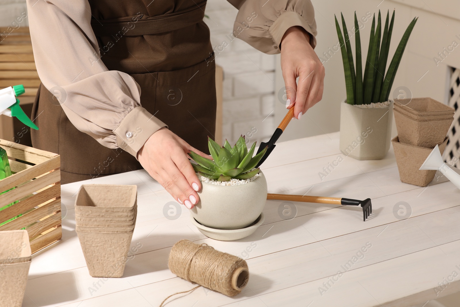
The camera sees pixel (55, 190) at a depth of 1150mm.
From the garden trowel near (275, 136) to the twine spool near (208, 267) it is 305mm.
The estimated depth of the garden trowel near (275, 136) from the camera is 1235mm.
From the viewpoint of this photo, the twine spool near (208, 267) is 1034mm away.
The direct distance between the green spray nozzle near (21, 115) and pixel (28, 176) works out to 126mm.
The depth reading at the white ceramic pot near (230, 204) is 1121mm.
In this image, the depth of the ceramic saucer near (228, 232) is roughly 1146mm.
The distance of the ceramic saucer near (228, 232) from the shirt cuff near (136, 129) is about 237mm.
